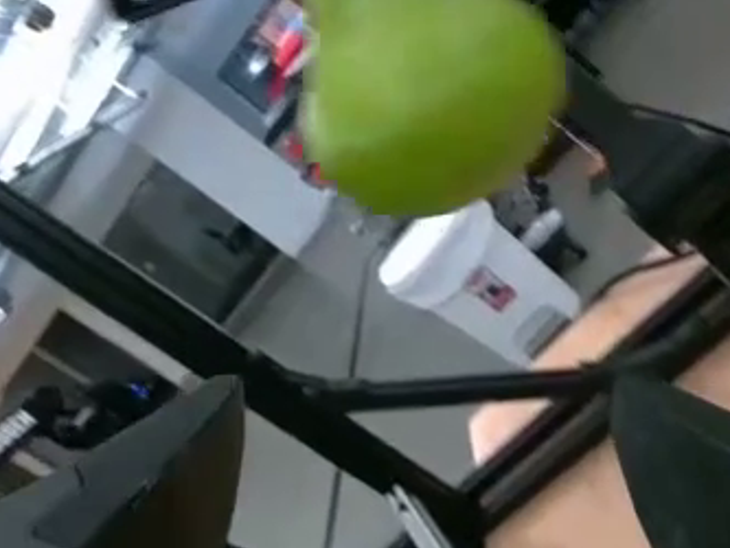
Okay, pixel (606, 389) versus pixel (400, 36): which one's closer to the camera?
A: pixel (606, 389) B: pixel (400, 36)
Answer: B
Okay, pixel (439, 29) versus pixel (389, 467): which one's closer to the camera?
A: pixel (439, 29) B: pixel (389, 467)
Answer: A
Okay, pixel (347, 397) versus pixel (365, 286): which one's closer to the camera?
A: pixel (365, 286) B: pixel (347, 397)
Answer: B
Tell me the distance from the viewpoint to pixel (369, 268).
A: 474in B: 297in C: 186in
Answer: C
How far is pixel (347, 397) from pixel (365, 286)?
A: 161in B: 108in
Answer: A
What's the as-the-crow-flies distance from pixel (389, 467) to pixel (439, 29)?
A: 22in B: 10in
Answer: A
